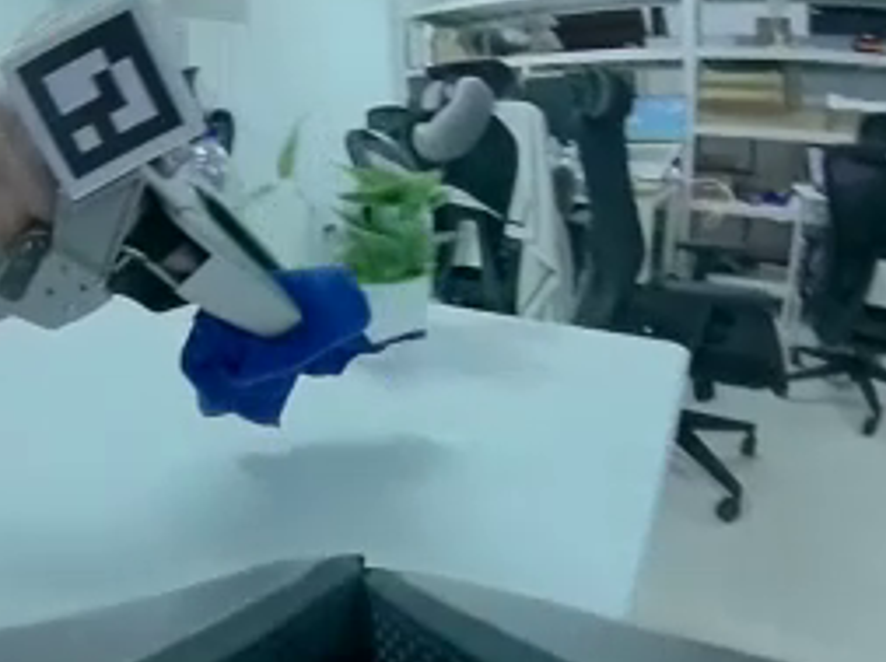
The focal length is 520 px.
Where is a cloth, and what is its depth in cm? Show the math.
Location: (239, 373)
Endpoints: (198, 388), (365, 308)
Apparent span = √((365 − 198)² + (388 − 308)²) = 185 px
Physical span ≈ 10.8 cm
Depth = focal length × physical span ÷ apparent span = 520 × 10.8 ÷ 185 = 30.4 cm
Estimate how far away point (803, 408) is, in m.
1.68
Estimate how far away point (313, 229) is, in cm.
310.0
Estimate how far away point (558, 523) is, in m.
0.29
